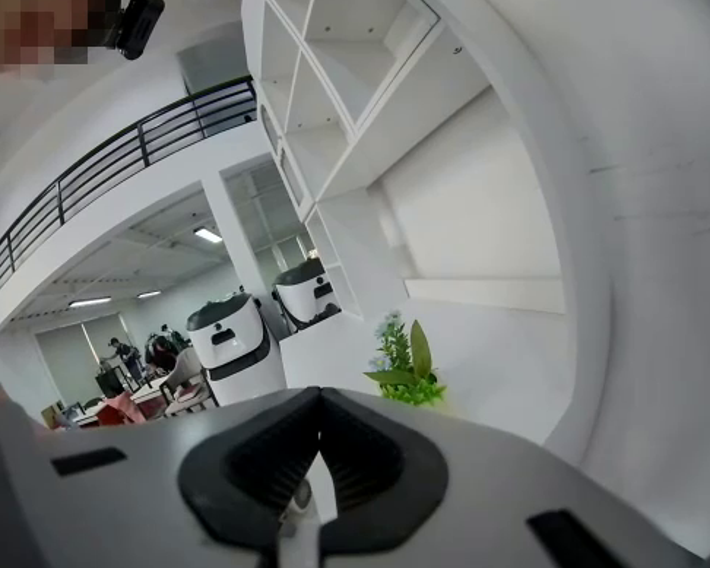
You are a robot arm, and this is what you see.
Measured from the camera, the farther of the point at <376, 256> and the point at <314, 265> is the point at <314, 265>.
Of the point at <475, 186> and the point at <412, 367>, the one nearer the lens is the point at <412, 367>.
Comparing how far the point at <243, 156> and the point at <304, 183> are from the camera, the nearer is the point at <304, 183>.
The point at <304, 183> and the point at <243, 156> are 174.2 centimeters apart.
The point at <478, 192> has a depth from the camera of 53.4 centimeters.
